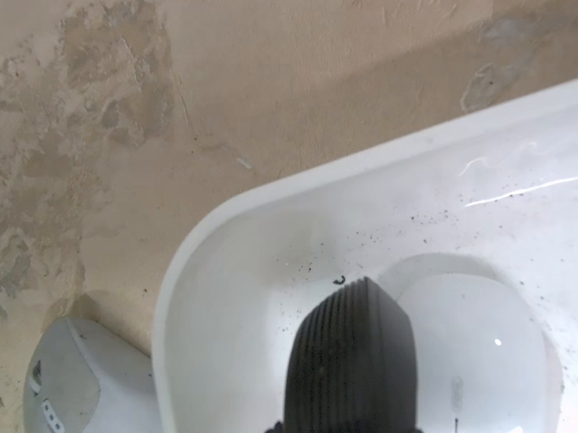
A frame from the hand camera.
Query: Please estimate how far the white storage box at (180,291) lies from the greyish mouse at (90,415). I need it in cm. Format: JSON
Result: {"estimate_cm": 9.6}
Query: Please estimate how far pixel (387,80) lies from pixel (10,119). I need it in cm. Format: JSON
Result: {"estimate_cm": 21.7}
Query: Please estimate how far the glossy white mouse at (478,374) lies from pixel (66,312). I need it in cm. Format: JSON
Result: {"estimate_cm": 21.8}
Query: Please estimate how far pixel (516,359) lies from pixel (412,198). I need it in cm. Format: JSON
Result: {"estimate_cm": 6.7}
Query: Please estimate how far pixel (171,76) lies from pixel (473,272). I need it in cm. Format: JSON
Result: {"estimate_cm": 16.6}
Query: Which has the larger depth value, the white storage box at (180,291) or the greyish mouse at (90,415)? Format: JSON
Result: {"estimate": "greyish mouse"}
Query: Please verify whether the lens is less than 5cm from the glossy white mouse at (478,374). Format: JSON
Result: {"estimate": false}
